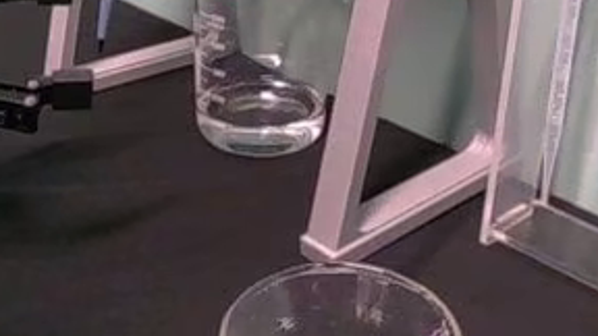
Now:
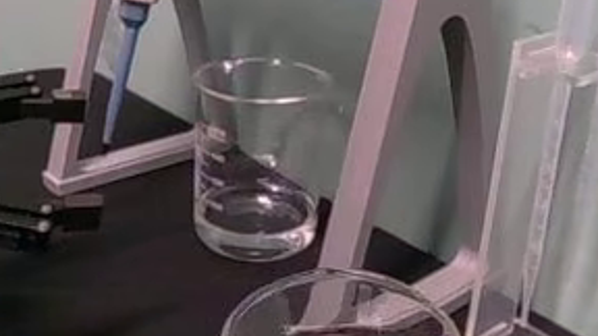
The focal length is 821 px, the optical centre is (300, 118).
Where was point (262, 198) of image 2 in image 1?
[266, 94]
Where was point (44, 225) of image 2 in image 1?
[31, 99]
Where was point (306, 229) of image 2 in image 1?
[313, 124]
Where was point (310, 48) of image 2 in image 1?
out of view
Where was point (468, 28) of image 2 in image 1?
out of view
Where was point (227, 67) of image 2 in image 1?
out of view
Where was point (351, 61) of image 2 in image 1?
out of view
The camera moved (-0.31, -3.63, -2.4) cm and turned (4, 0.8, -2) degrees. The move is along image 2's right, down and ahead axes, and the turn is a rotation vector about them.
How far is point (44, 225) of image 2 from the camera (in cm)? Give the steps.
Same point in image 1: (31, 99)
Lens distortion: small
Without the rotation = (31, 99) rotated by (-4, -0.8, 2) degrees = (18, 147)
Parallax in y = 147 - 225 = -78 px
Pixels from centre = 147 - 118 = 29 px
Depth = (focal length × move down - pixels from centre × move ahead) / parallax = (821 × (-3.63) - 29 × (-2.4)) / (-78) = (-2980.23 - (-69.6)) / (-78) = -2910.63 / (-78) = 37.3 cm
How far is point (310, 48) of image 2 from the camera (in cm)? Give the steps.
Same point in image 1: out of view, so can't triangulate
Estimated depth ≈ 62.1 cm
